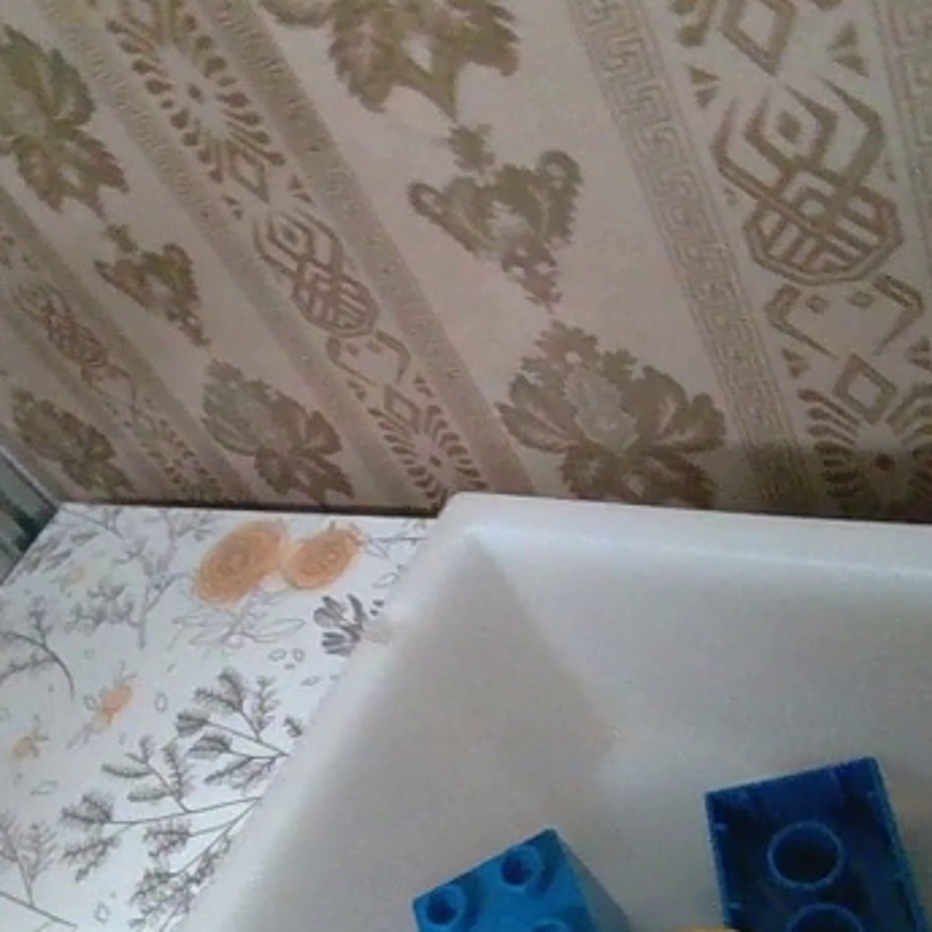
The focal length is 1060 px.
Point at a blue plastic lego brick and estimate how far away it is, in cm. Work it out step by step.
Location: (811, 849)
Opposite edges: (726, 908), (908, 868)
Apparent size = √((908 - 726)² + (908 - 868)²) = 186 px
Real size ≈ 3.1 cm
Distance = focal length · real size / apparent size = 1060 · 3.1 / 186 = 17.7 cm
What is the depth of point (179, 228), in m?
0.319
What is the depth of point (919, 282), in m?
0.211
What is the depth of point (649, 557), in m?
0.183
